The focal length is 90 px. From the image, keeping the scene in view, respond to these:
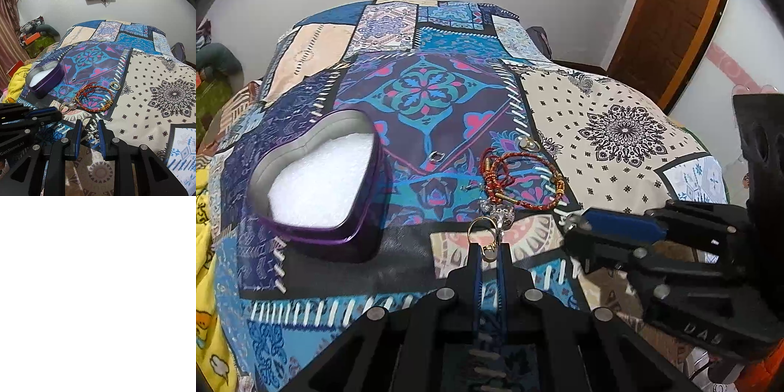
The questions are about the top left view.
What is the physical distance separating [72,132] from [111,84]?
0.127 m

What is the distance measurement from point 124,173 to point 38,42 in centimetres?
176.2

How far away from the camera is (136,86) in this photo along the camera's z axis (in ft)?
0.576

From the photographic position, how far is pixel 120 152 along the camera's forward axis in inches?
2.53

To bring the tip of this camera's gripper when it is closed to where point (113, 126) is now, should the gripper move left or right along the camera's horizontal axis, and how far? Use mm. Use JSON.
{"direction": "right", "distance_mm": 35}

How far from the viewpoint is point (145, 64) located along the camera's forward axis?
0.190m

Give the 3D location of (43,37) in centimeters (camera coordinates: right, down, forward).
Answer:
(-91.5, -107.4, 116.0)

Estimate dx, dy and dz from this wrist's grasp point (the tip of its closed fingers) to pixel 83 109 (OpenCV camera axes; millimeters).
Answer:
(-11, -20, 23)

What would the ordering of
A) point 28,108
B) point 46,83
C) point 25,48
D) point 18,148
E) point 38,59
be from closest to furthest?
1. point 18,148
2. point 28,108
3. point 46,83
4. point 38,59
5. point 25,48

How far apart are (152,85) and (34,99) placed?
257 millimetres

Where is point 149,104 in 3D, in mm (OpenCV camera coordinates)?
(91, 11, 145)

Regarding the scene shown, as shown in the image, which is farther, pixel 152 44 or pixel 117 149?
pixel 152 44

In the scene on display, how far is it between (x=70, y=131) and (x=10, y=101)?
0.495m

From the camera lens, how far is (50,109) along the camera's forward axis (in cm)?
13.4

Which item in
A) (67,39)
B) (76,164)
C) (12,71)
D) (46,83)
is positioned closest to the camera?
(76,164)

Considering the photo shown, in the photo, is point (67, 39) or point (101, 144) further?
point (67, 39)

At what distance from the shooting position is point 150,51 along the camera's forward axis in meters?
0.351

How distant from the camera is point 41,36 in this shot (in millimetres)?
1122

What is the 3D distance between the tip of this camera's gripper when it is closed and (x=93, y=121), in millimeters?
11

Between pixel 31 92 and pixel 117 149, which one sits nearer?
pixel 117 149

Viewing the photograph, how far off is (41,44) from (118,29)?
1366 millimetres

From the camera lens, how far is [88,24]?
0.561 meters

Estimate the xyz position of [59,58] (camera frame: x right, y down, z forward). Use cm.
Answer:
(-12.6, -13.3, 27.1)

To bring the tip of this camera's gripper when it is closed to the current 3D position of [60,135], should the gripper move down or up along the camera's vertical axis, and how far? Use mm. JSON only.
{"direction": "down", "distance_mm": 18}

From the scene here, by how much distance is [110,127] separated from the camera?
130 mm

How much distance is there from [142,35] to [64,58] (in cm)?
52.2

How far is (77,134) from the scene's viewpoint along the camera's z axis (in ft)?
0.281
